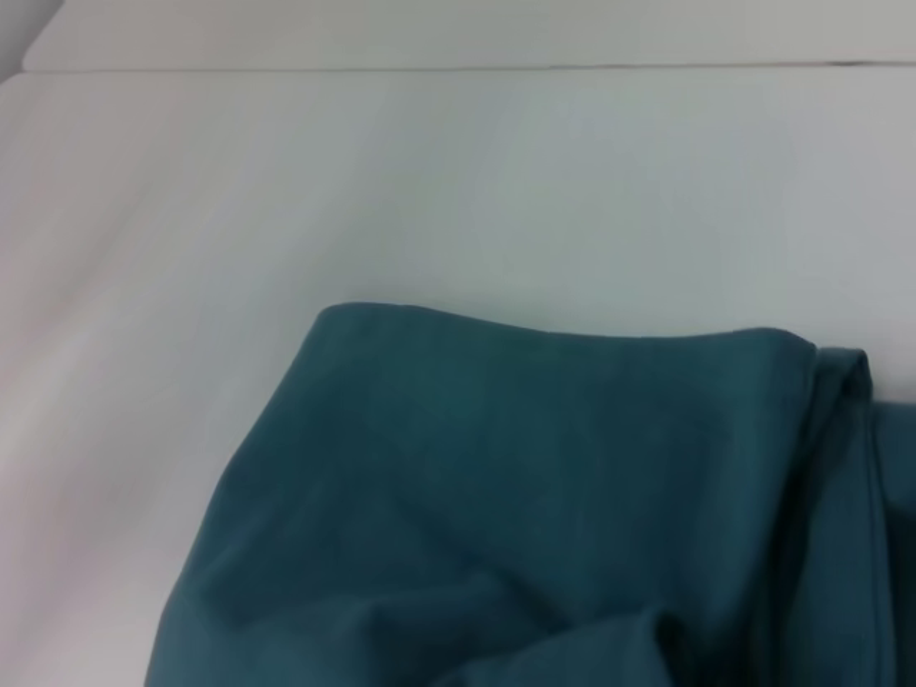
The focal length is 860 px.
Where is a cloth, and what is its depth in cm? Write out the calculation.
Location: (463, 501)
Endpoints: (213, 495), (883, 495)
Size in pixels = 883 - 213 = 670 px
Real size ≈ 22.7 cm
Distance = focal length · real size / size in pixels = 860 · 22.7 / 670 = 29.1 cm
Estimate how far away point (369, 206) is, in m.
0.453
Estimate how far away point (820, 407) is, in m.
0.259
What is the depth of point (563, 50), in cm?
44.7
